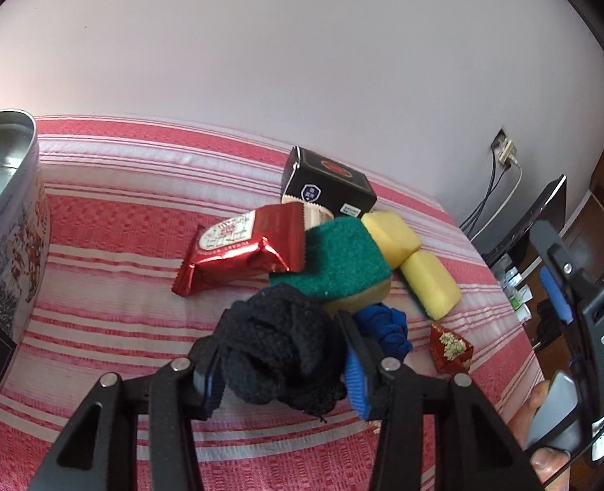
Q: Give the 3D distance separating the black box at 327,187 and pixel 134,329. [mm] Tell me briefly.
A: 198 millimetres or so.
Q: How far off is the small red packet at 451,347 from whoever took this picture, in mm? Answer in a sentence.
A: The small red packet at 451,347 sits about 168 millimetres away.
Q: Estimate how far the red snack packet at 243,255 lies from the small red packet at 451,347 in the physical scene. [mm] Tell me briefly.
A: Approximately 177 millimetres.
Q: Report the depth value at the red snack packet at 243,255. [mm] Tell me briefly.
A: 129 millimetres, roughly.
Q: I'd like the distance from the camera to the black box at 327,187. [mm] Answer in a sentence.
A: The depth is 235 millimetres.
Q: Which sits further from the lens, pixel 155,281 or pixel 444,80? Answer in a sentence.
A: Pixel 444,80 is the farther one.
Q: Out of pixel 449,240 and pixel 112,307, which is closer in? Tell me briefly.
A: Should be pixel 112,307.
Q: Tell me the distance from the viewpoint to pixel 134,329. [mm] Tell me briefly.
A: Looks like 106 millimetres.
